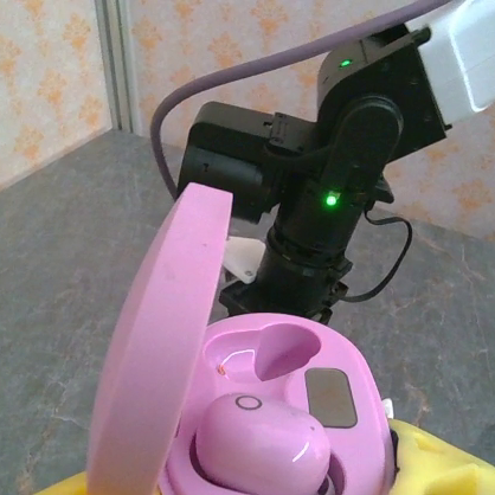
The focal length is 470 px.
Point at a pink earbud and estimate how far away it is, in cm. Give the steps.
Location: (264, 449)
Endpoints: (200, 423), (326, 472)
Size in the image = √((326 - 200)² + (472 - 423)²) = 135 px
True size ≈ 2.0 cm
Distance = focal length × true size / size in the image = 470 × 2.0 / 135 = 7.0 cm
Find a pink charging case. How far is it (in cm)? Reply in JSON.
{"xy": [169, 364], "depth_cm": 5.0}
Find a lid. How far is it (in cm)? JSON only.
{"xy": [159, 332], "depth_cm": 5.1}
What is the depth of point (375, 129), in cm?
24.9
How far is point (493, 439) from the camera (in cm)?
43.5
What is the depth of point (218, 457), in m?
0.066
